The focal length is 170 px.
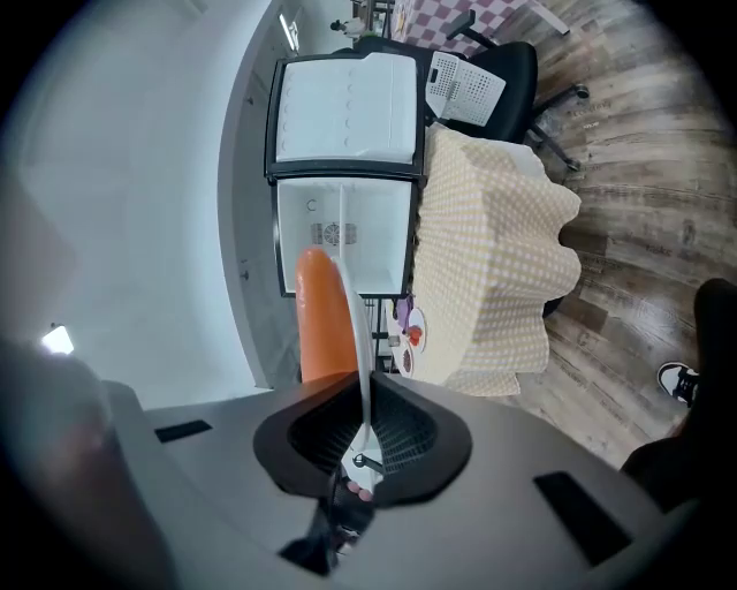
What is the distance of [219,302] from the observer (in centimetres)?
125.8

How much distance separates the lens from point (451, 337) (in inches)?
13.32

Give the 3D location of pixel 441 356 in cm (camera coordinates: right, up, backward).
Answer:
(16.7, -15.2, -37.6)

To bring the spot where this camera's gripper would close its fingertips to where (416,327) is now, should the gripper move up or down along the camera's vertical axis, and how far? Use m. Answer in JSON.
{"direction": "down", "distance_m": 0.060}

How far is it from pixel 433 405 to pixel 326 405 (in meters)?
0.049

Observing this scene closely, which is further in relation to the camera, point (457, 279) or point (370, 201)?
point (370, 201)

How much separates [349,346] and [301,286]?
0.167ft

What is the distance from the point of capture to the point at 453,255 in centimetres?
33.6

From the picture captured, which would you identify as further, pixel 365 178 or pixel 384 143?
pixel 365 178

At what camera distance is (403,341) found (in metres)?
0.682

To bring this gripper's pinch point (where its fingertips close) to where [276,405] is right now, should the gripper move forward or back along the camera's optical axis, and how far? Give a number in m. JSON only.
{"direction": "back", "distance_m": 0.045}

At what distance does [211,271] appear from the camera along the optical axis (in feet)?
3.812

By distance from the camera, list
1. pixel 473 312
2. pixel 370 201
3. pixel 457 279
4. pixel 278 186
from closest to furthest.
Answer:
1. pixel 473 312
2. pixel 457 279
3. pixel 278 186
4. pixel 370 201

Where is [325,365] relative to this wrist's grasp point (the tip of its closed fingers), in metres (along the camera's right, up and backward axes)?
(-0.023, 0.004, -0.002)

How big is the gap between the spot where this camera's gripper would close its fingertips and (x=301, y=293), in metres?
0.065

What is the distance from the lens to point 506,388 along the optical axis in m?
0.398

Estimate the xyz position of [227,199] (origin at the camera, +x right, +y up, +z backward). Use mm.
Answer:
(-1152, 740, -1077)

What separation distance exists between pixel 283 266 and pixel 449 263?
1.512 feet

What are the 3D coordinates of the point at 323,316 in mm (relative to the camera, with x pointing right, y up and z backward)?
(-31, -16, -110)

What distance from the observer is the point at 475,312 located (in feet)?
0.880

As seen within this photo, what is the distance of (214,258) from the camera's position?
1130 mm

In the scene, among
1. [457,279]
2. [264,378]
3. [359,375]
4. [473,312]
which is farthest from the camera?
[264,378]

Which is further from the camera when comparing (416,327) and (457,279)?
(416,327)

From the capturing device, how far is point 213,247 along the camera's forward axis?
1098 mm

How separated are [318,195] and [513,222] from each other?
24.27 inches

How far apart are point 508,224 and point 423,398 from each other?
0.321 meters

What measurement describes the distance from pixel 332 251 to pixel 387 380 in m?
0.654
